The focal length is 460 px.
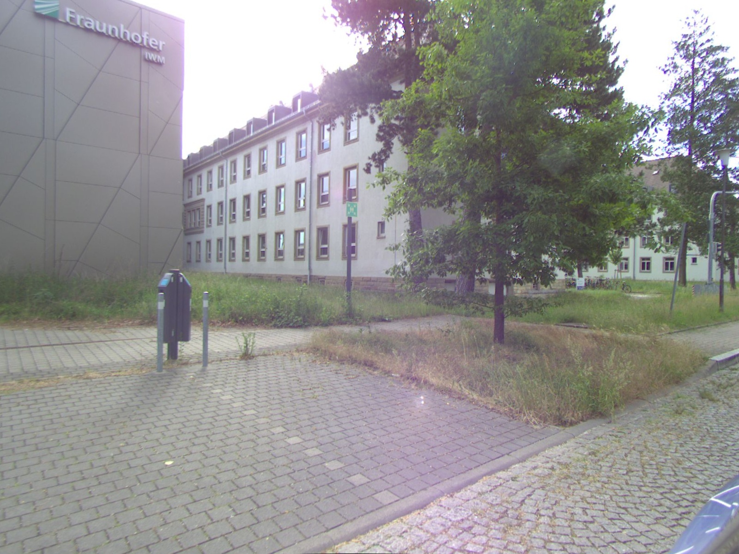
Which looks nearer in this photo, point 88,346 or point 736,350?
point 88,346

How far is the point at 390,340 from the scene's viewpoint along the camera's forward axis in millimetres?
8269

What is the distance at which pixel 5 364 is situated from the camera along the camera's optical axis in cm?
642

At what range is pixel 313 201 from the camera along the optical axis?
31.3 meters

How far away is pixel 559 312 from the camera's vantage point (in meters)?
13.1

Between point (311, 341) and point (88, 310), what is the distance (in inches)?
232

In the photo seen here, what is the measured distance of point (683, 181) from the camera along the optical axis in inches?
1621

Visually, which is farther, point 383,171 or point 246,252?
point 246,252

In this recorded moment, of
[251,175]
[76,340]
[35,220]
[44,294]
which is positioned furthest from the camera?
[251,175]

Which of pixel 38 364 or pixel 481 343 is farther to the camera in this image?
pixel 481 343

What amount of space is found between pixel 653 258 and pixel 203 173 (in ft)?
202

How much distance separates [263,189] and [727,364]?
33.3 metres

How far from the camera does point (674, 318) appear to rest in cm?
1237

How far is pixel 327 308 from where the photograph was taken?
1207 centimetres

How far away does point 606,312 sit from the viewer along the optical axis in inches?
483

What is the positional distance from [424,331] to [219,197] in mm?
38053

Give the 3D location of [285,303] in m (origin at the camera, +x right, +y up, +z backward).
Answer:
(-2.24, -0.67, -12.12)

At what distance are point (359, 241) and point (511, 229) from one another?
20.2m

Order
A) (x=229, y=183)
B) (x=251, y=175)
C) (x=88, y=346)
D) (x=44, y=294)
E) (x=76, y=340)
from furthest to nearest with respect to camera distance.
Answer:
(x=229, y=183), (x=251, y=175), (x=44, y=294), (x=76, y=340), (x=88, y=346)

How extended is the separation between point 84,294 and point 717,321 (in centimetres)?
1731

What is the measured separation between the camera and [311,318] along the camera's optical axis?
11720 mm

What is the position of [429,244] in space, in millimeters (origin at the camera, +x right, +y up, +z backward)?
(992, 517, -7579)

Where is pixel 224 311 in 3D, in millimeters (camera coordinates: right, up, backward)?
(-3535, -817, -11055)
